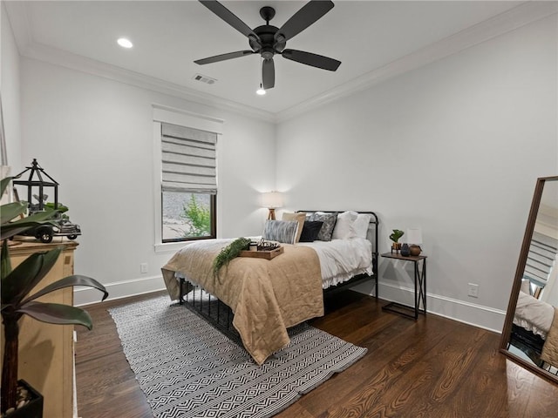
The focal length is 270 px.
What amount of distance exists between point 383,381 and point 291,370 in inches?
25.3

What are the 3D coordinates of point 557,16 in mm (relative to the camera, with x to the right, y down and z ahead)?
(2407, -1669, 2314)

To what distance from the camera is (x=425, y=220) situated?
10.3 ft

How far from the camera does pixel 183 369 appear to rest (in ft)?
6.52

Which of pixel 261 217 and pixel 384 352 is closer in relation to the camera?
pixel 384 352

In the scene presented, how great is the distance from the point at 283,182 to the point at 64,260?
13.4 feet

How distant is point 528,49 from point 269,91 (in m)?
2.98

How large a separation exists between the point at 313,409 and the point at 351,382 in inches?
15.1

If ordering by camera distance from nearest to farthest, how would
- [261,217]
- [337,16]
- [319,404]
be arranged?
[319,404], [337,16], [261,217]

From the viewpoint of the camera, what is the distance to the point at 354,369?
6.57ft

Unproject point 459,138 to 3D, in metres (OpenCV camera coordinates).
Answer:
(1.95, -0.76, 2.88)

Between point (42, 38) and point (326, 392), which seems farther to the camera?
point (42, 38)

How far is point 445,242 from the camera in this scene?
2.99 metres

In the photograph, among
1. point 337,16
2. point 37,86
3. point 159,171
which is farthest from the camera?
point 159,171

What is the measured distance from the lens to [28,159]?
2.98m

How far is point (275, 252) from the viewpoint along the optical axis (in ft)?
7.92

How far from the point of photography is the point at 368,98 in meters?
3.75

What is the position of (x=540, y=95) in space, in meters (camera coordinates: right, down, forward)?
(2.35, -1.02, 2.41)

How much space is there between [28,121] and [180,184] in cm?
180

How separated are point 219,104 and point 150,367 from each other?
381 cm

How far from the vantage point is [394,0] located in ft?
7.59

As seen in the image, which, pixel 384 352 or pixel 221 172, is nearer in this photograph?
pixel 384 352

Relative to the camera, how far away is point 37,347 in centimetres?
123
